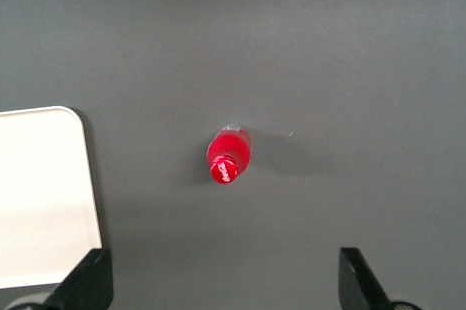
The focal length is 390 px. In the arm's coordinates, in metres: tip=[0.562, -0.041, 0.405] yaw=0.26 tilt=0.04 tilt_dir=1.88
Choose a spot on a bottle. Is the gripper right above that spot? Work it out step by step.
Bottle: pixel (231, 146)
Going straight down, the gripper lands at: (239, 148)
Error right in the picture ≈ -0.009 m
Error up in the picture ≈ 0.002 m
Picture right, in the arm's axes = (cos(yaw), sin(yaw)) = (cos(0.26), sin(0.26)) = (0.966, 0.257)
Picture up, in the arm's axes = (-sin(yaw), cos(yaw)) = (-0.257, 0.966)
Move = error right · picture right + error up · picture up = -0.009 · (0.966, 0.257) + 0.002 · (-0.257, 0.966) = (-0.009, 0.000) m
New position = tip + move = (0.562, -0.041) + (-0.009, 0.000) = (0.553, -0.041) m
Distance to move = √((-0.009)² + 0.000²) = 0.009 m
Lined up (within 0.02 m)? 0.009 < 0.02, so yes
